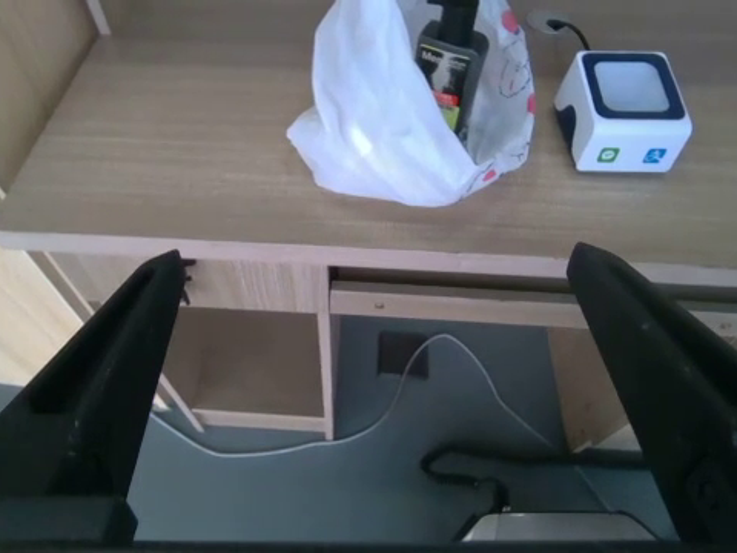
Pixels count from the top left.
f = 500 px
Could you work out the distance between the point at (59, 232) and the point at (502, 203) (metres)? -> Approximately 0.407 m
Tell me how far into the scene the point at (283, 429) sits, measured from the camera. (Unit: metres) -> Approximately 1.047 m
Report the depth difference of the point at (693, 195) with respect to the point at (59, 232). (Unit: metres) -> Approximately 0.077 m
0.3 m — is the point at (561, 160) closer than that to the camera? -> No
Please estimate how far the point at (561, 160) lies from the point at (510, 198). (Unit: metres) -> Approximately 0.081 m
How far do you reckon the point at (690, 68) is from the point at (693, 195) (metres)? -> Approximately 0.224 m
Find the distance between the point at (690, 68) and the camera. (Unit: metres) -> Approximately 0.642 m
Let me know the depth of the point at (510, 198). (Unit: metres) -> Approximately 0.496 m
